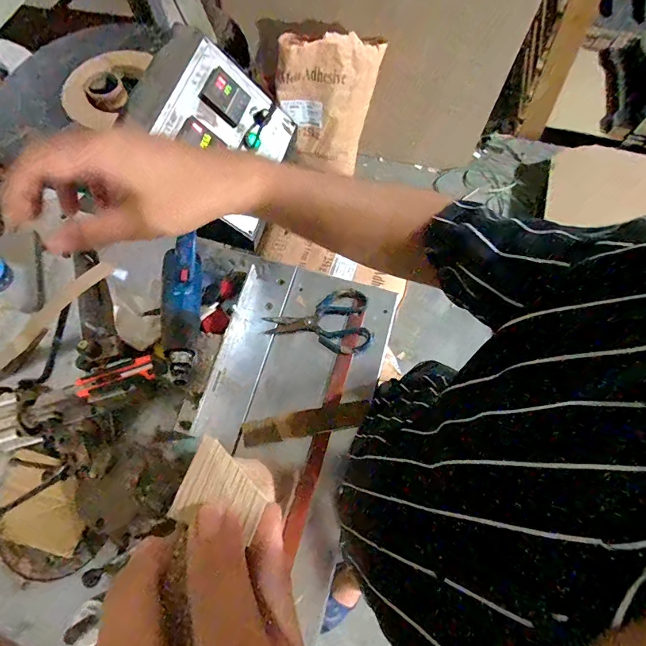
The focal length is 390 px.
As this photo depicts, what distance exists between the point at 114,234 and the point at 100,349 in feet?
1.51

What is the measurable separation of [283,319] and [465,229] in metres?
0.49

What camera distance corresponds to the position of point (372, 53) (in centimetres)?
141.4

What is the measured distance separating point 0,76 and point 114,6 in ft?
1.50

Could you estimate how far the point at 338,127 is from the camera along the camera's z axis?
1.60 m

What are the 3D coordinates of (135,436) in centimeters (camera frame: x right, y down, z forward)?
(-33.7, 20.4, 69.1)

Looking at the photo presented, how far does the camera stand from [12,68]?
4.388ft

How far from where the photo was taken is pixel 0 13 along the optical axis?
1008 mm

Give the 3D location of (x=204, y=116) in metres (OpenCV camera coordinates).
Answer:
(-0.197, -0.345, 0.643)

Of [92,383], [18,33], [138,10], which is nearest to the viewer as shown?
[92,383]

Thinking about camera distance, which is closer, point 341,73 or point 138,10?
point 138,10

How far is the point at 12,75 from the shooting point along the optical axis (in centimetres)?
134.4

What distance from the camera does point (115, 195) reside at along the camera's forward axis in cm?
27.2

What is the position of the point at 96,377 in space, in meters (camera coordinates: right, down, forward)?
(-0.369, 0.089, 0.629)

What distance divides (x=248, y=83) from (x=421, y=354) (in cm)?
120.1

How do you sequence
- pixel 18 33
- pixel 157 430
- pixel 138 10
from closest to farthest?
pixel 157 430 → pixel 138 10 → pixel 18 33

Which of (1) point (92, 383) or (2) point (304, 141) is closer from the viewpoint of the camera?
(1) point (92, 383)

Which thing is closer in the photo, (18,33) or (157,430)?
(157,430)

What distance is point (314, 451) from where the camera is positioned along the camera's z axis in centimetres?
71.0

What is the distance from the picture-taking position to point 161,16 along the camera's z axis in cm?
120.3

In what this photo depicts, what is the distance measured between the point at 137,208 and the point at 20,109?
159.5 centimetres

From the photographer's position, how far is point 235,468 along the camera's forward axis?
152mm

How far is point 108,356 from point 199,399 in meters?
0.17
